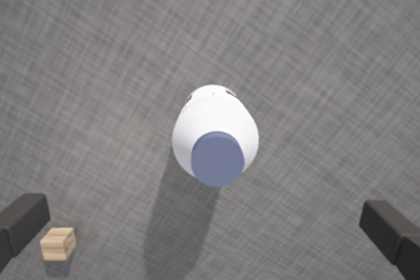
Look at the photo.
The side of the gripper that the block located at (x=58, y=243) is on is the left.
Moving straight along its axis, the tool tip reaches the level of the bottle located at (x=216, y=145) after 6.1 centimetres.
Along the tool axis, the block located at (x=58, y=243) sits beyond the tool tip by 15.6 centimetres.
